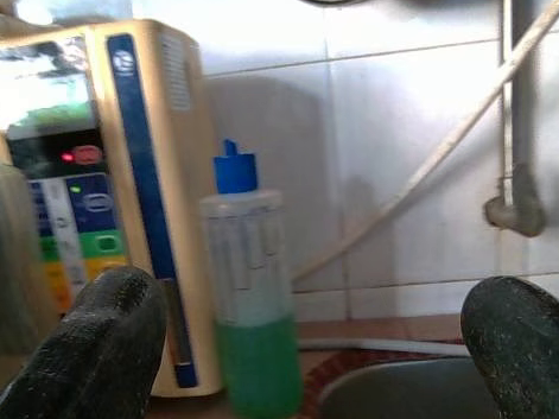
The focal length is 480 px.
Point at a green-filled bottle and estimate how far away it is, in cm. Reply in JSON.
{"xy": [241, 216], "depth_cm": 31.1}
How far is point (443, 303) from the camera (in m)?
0.507
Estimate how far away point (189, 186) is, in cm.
32.1
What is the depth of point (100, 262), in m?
0.331
